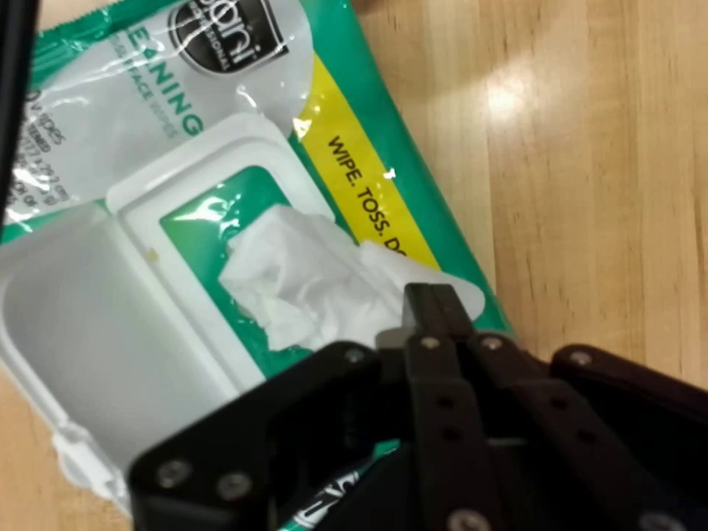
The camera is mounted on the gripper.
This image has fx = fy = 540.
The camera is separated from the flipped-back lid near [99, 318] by 0.159 metres.
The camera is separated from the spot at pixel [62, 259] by 0.152 metres.
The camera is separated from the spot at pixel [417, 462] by 0.086 metres.
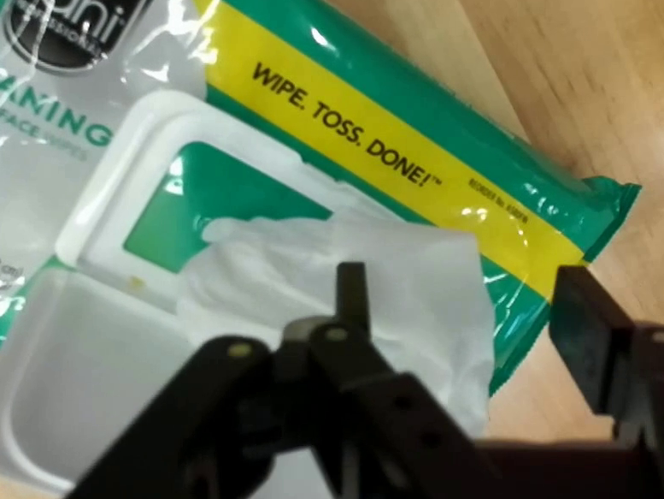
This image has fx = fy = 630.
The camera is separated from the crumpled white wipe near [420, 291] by 0.167 metres.
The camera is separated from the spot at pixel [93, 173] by 0.180 metres.
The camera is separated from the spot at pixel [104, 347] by 0.180 metres.
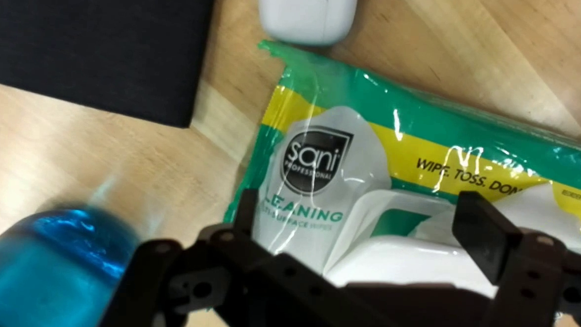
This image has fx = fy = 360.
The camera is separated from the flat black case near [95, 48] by 0.186 metres.
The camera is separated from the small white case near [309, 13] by 0.168 metres.
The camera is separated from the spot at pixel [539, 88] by 0.210 metres.
